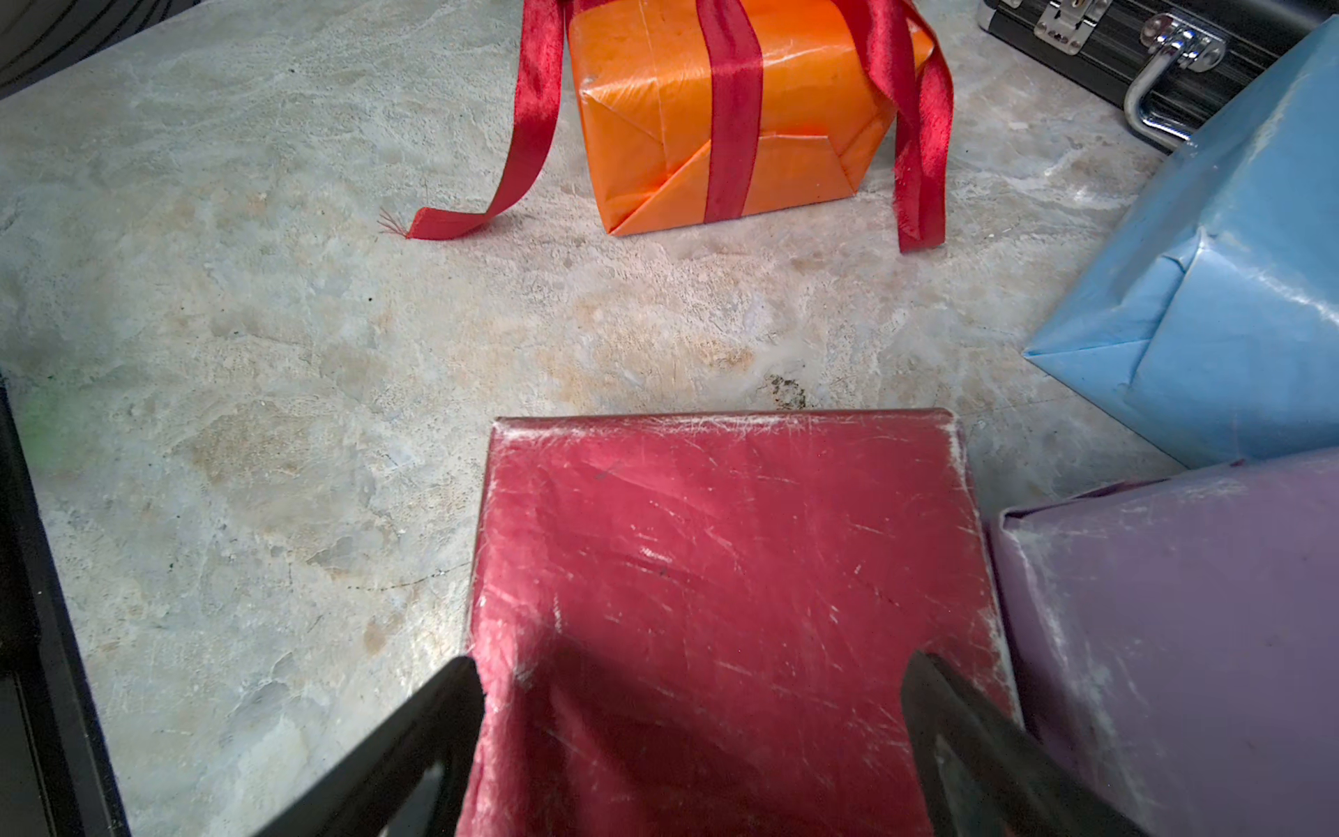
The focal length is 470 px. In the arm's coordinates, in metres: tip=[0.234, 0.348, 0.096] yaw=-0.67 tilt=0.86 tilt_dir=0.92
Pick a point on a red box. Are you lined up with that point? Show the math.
Red box: at (724, 522)
Where the gripper would land if lowered straight down: (685, 675)
Offset right in the picture: about 0.010 m
Offset up in the picture: about 0.033 m
Picture right, in the arm's axes = (cos(yaw), sin(yaw)) = (cos(-0.67), sin(-0.67)) = (0.784, -0.621)
Picture up, in the arm's axes = (-sin(yaw), cos(yaw)) = (0.621, 0.784)
Move = offset right * picture right + offset up * picture up = 0.010 * (0.784, -0.621) + 0.033 * (0.621, 0.784) = (0.028, 0.020) m
New position = tip + move = (0.234, 0.348) + (0.028, 0.020) = (0.262, 0.368) m
Length of the move = sqrt(0.028^2 + 0.020^2) = 0.034 m
Lined up (within 0.02 m)? 0.034 >= 0.02, so no
